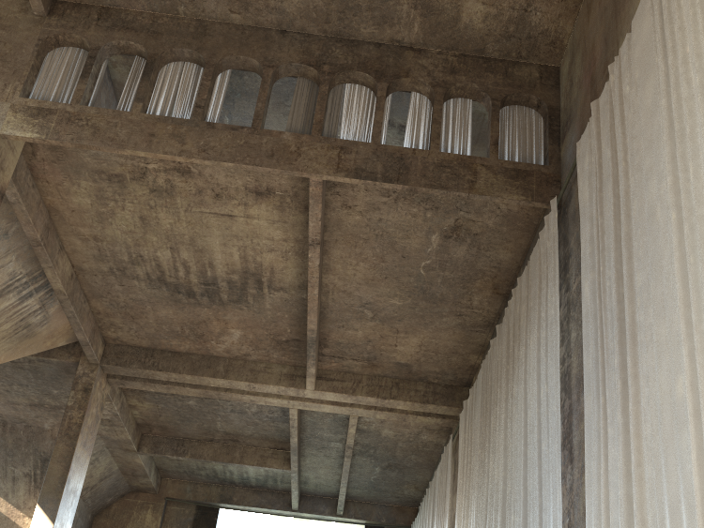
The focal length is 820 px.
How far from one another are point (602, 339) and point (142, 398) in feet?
48.8

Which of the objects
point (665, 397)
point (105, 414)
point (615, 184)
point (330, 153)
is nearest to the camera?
point (665, 397)

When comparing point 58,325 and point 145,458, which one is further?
point 145,458

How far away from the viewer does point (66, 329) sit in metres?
17.5

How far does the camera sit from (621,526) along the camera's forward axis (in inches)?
269

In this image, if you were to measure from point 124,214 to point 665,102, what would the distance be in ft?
31.1

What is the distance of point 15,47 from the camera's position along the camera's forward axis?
12.9 meters

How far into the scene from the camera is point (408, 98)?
17.2 m

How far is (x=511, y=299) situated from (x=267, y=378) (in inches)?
257

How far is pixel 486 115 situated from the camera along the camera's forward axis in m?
17.3

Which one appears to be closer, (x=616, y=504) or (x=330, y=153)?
(x=616, y=504)

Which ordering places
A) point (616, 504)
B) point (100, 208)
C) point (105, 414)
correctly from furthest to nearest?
1. point (105, 414)
2. point (100, 208)
3. point (616, 504)

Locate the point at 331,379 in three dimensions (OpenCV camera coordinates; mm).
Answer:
(-449, 2558, 18143)

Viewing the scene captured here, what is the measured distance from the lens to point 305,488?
25273 millimetres

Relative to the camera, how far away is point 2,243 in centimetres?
1453

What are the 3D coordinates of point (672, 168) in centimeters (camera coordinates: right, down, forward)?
(272, -81, 706)

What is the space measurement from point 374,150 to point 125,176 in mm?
4081

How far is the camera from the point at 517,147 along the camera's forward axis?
1289cm

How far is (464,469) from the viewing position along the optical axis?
1630 centimetres

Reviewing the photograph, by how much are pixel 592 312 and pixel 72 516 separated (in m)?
12.8

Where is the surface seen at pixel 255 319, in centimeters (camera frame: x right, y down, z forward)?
(-194, 113, 1671)

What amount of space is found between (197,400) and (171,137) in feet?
32.6

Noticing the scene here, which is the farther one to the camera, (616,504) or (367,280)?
(367,280)
